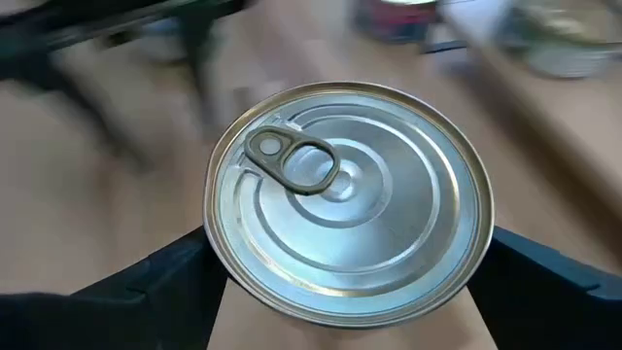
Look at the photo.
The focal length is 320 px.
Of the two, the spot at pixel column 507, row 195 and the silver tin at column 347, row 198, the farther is the spot at pixel column 507, row 195.
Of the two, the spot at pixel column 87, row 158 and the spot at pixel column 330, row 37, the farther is the spot at pixel column 330, row 37.
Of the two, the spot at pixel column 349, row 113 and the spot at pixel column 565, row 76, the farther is the spot at pixel column 565, row 76.
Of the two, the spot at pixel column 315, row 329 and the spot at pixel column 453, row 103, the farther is the spot at pixel column 453, row 103.
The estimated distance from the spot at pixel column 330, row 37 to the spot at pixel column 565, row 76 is 20.0 cm.
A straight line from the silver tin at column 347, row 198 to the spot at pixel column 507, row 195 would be 19.7 cm long.
